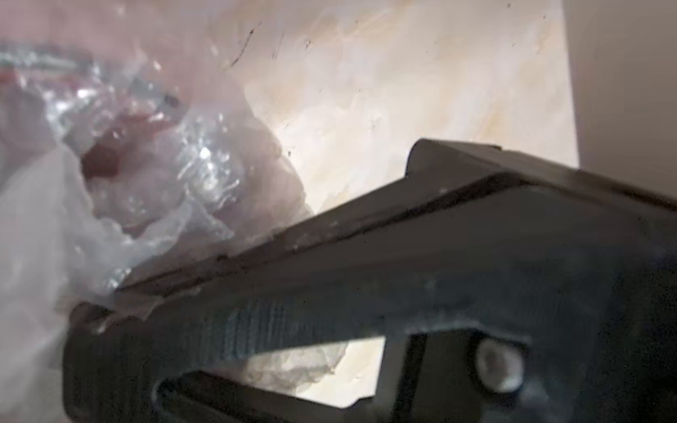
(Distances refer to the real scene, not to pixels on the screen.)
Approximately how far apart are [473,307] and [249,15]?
0.439 feet

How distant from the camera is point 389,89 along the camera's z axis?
247mm

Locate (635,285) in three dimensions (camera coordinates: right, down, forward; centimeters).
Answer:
(3.6, 0.9, 7.9)

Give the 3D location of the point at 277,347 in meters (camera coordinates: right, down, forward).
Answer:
(-0.010, 0.019, 0.082)

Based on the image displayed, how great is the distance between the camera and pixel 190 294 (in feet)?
0.28

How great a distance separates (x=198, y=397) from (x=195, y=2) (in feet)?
0.40

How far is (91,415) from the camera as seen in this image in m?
0.09

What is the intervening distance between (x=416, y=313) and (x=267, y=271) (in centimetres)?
2.3

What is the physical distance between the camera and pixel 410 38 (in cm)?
24.7

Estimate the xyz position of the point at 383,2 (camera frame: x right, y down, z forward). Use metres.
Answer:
(0.014, -0.075, 0.227)

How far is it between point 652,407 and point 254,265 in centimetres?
5.8

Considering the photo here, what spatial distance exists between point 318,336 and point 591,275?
1.40 inches

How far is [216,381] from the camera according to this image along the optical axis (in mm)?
93

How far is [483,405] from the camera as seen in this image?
87mm

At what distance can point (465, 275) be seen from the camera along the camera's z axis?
0.08 metres

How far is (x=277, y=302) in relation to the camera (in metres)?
0.08

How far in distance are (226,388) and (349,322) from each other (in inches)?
1.08

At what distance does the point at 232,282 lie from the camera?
3.37 inches
